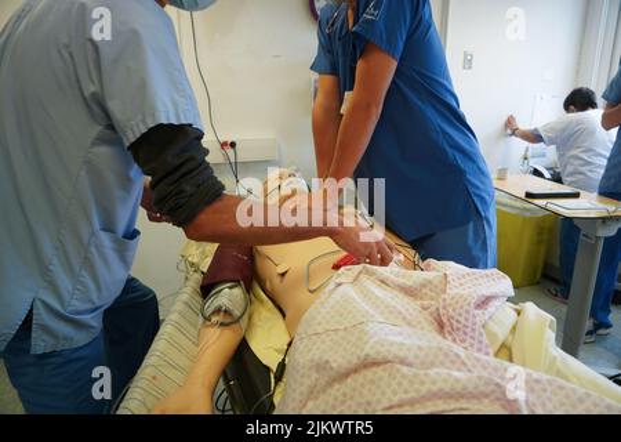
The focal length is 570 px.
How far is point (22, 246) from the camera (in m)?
1.14
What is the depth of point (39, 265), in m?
1.14
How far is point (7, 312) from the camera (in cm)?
112.6
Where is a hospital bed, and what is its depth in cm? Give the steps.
Position in the image: (185, 347)
Edges: (116, 410), (278, 312)
Size in pixels = sqrt((278 - 116)^2 + (410 - 312)^2) = 189 px
Real size: about 44.5 cm
Depth = focal length * real size / size in pixels = 570 * 44.5 / 189 = 134.2 cm
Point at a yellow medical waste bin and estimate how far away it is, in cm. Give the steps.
Position in the image: (522, 241)
Edges: (518, 200), (526, 286)
Size in pixels = sqrt((526 - 518)^2 + (286 - 200)^2) = 86 px
Real size: about 45.9 cm
Depth = focal length * real size / size in pixels = 570 * 45.9 / 86 = 304.2 cm
